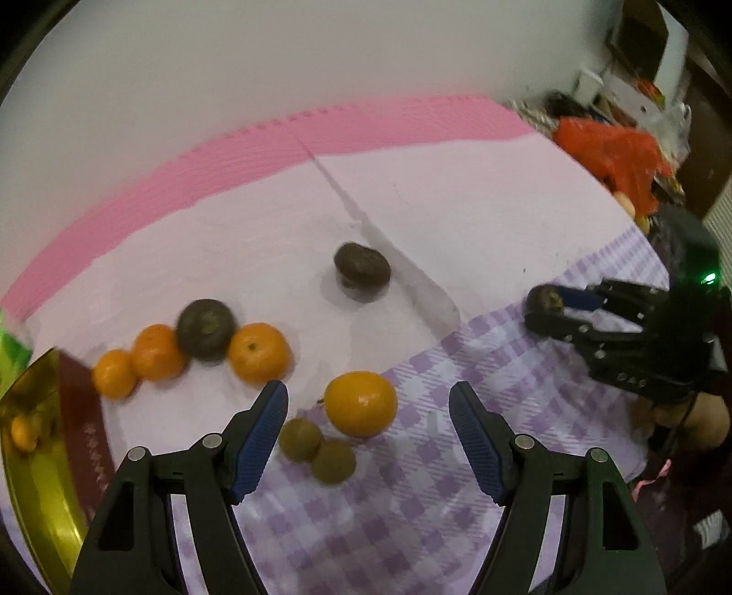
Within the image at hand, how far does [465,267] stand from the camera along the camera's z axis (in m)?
0.23

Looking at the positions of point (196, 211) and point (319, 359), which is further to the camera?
point (196, 211)

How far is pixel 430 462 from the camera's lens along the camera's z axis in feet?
0.50

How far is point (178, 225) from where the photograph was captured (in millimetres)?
234

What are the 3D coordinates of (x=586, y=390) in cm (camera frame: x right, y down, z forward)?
(18.2, 6.7, 17.5)

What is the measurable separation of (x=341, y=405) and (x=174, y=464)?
0.09 m

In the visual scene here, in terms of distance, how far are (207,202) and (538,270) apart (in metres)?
0.34

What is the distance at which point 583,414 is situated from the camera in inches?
6.28

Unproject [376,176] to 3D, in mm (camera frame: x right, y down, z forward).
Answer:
(10, -143, 279)

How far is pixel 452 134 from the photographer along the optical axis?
358 mm

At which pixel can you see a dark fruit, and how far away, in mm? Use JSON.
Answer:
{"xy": [206, 327], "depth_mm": 157}

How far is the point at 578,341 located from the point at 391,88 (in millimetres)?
479

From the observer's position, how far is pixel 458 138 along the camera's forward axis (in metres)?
0.35

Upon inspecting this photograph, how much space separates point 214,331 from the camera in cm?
15.9

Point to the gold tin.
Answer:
(32, 481)

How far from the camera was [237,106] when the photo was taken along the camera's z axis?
0.29 meters

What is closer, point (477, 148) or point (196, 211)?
point (196, 211)

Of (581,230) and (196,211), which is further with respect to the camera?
(581,230)

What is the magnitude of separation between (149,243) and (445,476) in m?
0.33
